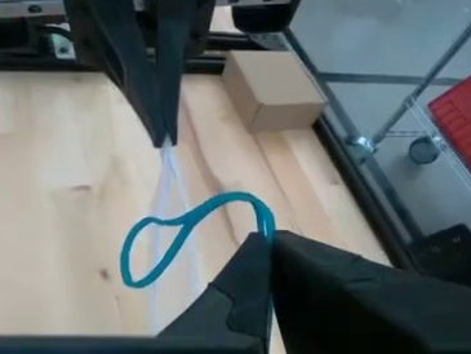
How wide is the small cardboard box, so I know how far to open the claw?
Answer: About 12.3 centimeters.
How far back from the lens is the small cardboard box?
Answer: Looks like 53.2 centimeters.
